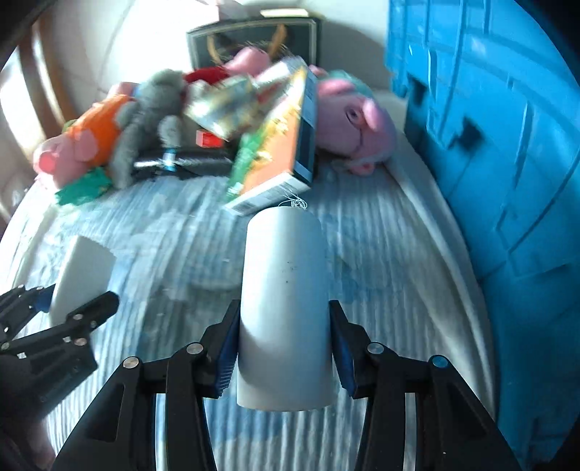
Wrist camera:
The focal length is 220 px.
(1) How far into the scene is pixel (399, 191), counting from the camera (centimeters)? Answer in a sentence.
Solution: The camera is separated from pixel (399, 191) by 21 cm.
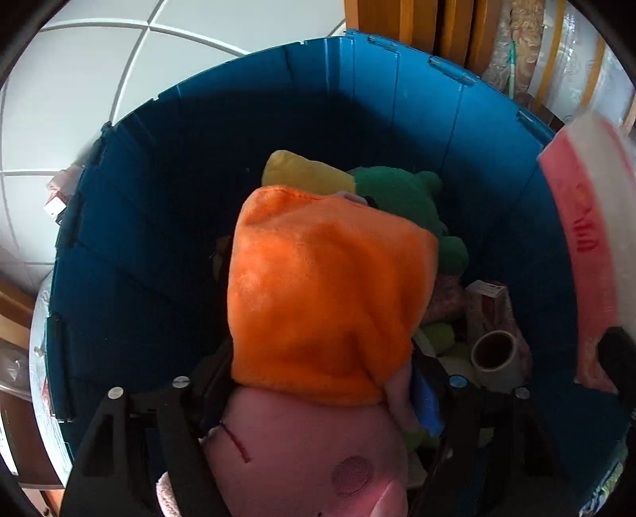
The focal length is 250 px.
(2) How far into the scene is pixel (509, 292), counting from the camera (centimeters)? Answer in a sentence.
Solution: The camera is separated from pixel (509, 292) by 22 cm.
